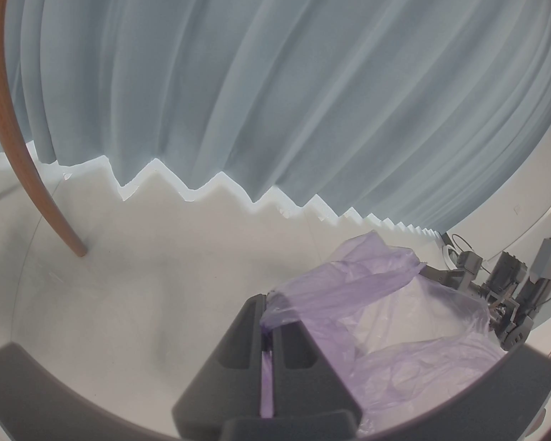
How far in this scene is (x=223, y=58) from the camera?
24.1cm

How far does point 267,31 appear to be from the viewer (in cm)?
21.4

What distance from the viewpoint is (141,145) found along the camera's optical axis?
357 millimetres

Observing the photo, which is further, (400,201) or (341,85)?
(400,201)

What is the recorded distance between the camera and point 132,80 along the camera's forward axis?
0.209 meters

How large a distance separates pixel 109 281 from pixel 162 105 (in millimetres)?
400

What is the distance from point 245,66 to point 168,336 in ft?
1.713

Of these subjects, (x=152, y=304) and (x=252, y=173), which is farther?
(x=252, y=173)

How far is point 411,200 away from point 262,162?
88.9cm

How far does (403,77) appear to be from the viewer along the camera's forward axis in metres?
0.309

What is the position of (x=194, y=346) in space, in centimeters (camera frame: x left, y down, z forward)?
(15.5, 25.4, 31.1)

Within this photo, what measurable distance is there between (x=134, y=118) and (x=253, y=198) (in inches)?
15.13

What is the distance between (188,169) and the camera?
427 mm

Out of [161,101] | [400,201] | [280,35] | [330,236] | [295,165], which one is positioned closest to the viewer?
[280,35]

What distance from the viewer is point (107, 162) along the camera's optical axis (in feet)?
1.256

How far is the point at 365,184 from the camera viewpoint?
646mm

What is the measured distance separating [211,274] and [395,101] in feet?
2.007

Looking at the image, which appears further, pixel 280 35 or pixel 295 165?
pixel 295 165

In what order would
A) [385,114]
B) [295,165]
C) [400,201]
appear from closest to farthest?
[385,114] < [295,165] < [400,201]

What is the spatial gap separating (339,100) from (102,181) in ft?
2.162

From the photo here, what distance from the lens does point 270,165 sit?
0.474 meters

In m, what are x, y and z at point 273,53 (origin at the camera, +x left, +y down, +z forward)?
(-0.002, -0.333, 0.284)

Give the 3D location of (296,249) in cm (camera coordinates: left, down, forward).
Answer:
(-6.7, 9.3, 58.5)
